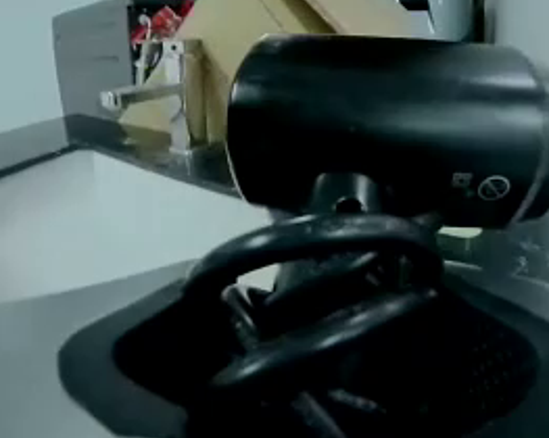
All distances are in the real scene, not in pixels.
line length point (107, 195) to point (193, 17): 35 cm
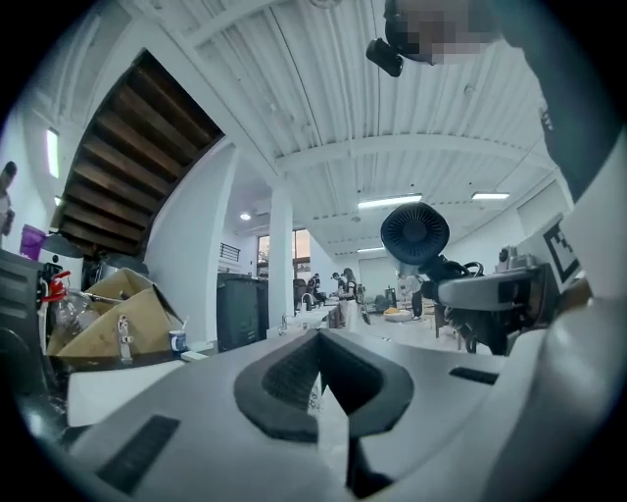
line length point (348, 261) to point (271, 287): 311 cm
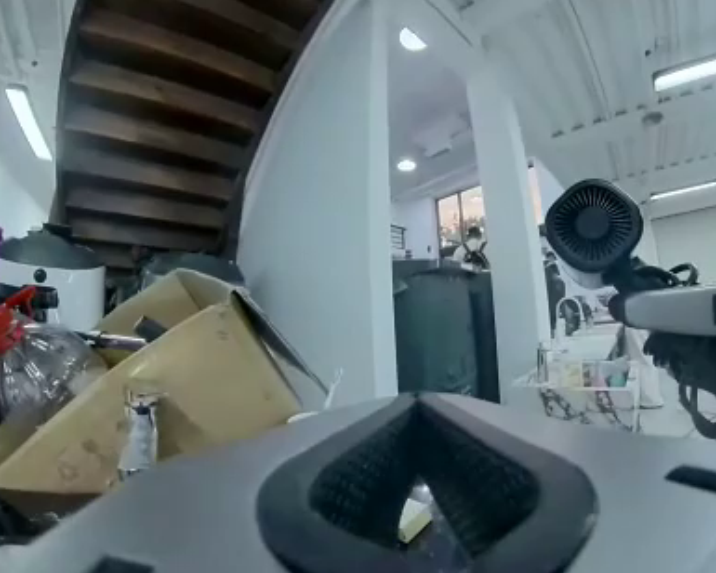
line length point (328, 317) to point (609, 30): 254 cm
